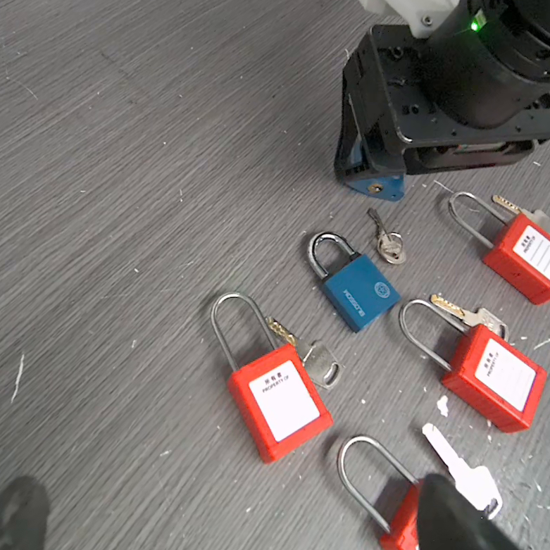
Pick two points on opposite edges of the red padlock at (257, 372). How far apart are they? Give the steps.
True span ≈ 4.1 cm
Opposite edges: (229, 388), (296, 352)
Span in pixels = √((296 − 229)² + (388 − 352)²) = 76 px
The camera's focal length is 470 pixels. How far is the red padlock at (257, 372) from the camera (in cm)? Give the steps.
Distance from the camera = focal length × true span ÷ span in pixels = 470 × 4.1 ÷ 76 = 25.4 cm
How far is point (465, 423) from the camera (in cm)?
27.8
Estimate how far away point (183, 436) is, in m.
0.25
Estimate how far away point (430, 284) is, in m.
0.32
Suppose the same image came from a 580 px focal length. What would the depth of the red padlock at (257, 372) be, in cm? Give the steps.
Distance from the camera = focal length × true span ÷ span in pixels = 580 × 4.1 ÷ 76 = 31.3 cm
